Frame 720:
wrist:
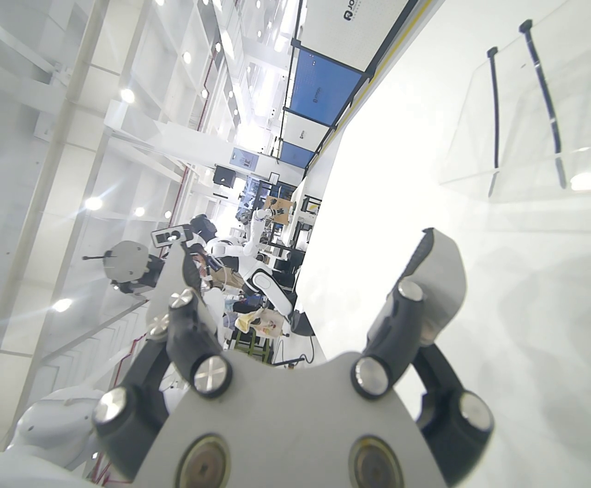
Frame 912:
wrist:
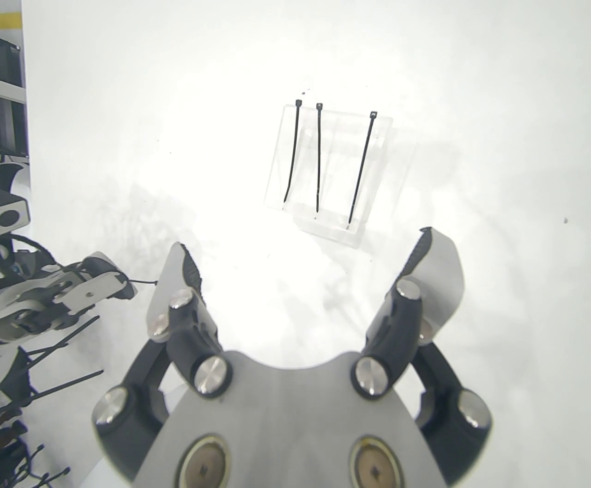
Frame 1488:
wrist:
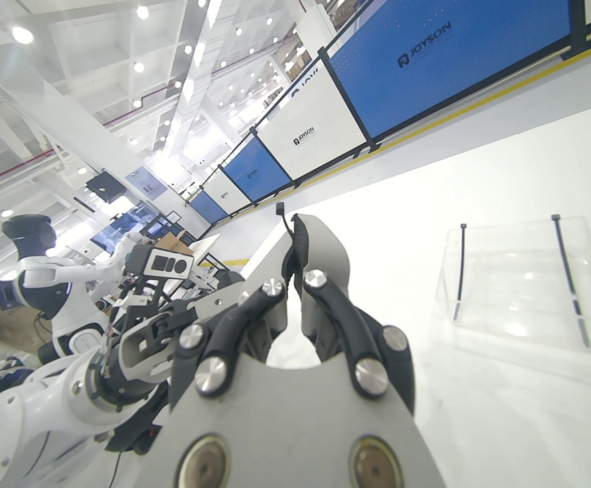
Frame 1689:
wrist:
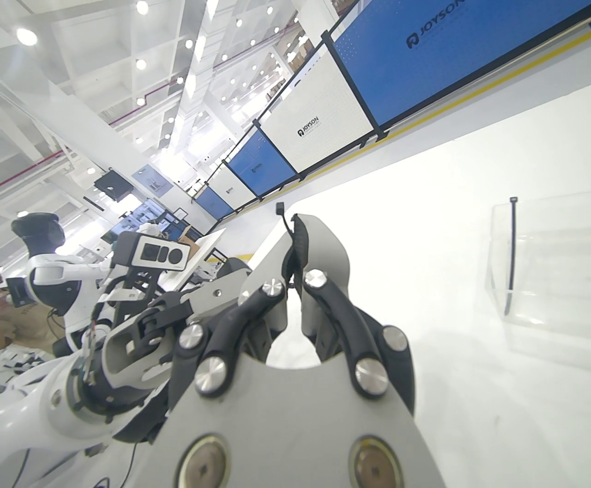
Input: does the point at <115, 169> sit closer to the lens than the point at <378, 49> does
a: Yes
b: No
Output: b
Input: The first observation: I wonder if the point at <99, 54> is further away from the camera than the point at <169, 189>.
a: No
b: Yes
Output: a
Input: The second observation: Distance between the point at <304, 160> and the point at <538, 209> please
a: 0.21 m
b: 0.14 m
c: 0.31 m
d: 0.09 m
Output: a
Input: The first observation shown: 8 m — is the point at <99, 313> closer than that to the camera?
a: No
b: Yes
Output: b
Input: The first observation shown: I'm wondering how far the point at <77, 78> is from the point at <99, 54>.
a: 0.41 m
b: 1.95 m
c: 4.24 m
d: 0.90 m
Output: a
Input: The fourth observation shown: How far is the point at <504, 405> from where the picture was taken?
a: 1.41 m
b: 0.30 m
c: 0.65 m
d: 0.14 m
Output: d
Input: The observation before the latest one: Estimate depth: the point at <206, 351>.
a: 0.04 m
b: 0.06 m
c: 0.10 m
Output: b
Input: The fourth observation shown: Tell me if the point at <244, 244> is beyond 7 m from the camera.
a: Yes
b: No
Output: b
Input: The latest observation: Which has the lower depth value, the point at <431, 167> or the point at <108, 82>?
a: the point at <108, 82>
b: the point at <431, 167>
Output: b
